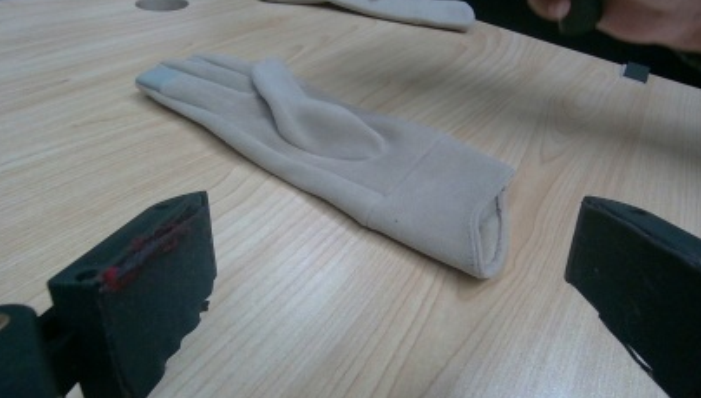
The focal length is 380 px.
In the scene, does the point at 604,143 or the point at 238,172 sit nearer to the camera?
the point at 238,172

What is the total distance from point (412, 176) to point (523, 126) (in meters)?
0.116

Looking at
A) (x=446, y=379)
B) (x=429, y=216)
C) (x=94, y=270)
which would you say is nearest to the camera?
(x=94, y=270)

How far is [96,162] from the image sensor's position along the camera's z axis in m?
0.196

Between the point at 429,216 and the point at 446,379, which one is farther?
the point at 429,216

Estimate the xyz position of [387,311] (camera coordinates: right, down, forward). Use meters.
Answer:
(0.015, 0.044, 0.148)

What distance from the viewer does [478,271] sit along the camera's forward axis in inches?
6.29

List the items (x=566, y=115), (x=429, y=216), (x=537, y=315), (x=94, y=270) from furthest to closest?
(x=566, y=115) → (x=429, y=216) → (x=537, y=315) → (x=94, y=270)

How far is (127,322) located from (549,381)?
13.8cm

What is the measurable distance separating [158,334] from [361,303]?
92 mm

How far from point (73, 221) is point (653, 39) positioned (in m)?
0.331

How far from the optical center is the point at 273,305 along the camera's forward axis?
14.6 cm

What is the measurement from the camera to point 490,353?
0.140 metres

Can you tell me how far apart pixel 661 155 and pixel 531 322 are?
198 mm

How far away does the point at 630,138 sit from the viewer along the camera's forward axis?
27.2 centimetres

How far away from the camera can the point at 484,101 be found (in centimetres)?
29.2

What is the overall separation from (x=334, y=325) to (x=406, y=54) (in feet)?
0.909

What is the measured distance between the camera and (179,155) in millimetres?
207

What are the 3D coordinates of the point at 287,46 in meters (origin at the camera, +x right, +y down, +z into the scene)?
(-0.056, -0.135, 0.332)

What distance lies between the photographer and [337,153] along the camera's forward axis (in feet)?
0.722

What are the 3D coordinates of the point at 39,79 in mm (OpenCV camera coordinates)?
(-207, -80, 251)

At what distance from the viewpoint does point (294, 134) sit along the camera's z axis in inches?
8.66

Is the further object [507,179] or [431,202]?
[507,179]
